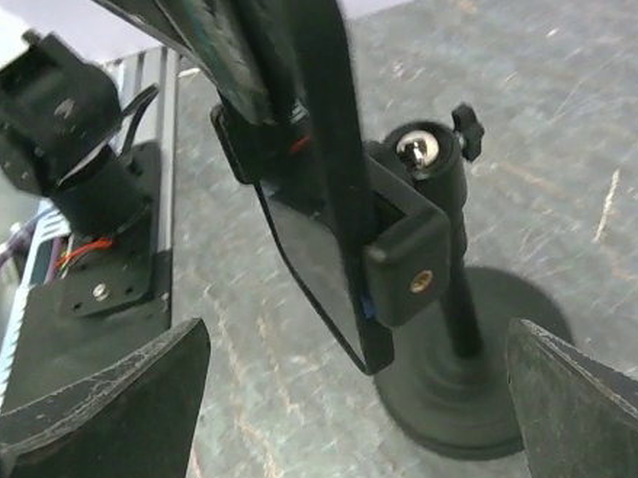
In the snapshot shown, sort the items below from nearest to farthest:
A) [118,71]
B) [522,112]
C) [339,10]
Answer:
1. [339,10]
2. [522,112]
3. [118,71]

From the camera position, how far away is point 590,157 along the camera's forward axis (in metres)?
0.405

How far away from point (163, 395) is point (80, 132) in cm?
32.3

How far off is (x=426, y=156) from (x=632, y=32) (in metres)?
0.431

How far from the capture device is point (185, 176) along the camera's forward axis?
0.520 metres

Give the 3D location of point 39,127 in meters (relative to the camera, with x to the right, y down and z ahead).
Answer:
(-0.177, -0.071, 0.378)

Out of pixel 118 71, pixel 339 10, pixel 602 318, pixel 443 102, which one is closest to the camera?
pixel 339 10

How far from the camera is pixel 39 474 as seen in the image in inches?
2.93

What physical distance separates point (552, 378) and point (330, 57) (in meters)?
0.076

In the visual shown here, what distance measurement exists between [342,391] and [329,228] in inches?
8.38

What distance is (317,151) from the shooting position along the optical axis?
0.391ft

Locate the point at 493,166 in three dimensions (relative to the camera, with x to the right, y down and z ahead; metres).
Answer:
(0.133, -0.055, 0.425)

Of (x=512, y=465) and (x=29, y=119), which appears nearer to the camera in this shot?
(x=512, y=465)

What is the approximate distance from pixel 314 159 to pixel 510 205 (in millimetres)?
305

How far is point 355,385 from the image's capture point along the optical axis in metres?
0.333

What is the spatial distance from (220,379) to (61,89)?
217 millimetres

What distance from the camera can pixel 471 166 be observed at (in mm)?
432

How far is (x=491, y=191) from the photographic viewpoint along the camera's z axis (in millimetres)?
409

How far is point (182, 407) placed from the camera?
0.129 m

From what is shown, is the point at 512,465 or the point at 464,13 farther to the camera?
the point at 464,13

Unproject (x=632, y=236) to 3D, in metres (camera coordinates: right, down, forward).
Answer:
(0.202, -0.002, 0.349)

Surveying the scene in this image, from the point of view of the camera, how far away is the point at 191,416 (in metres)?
0.135

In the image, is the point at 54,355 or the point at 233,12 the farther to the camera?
the point at 54,355
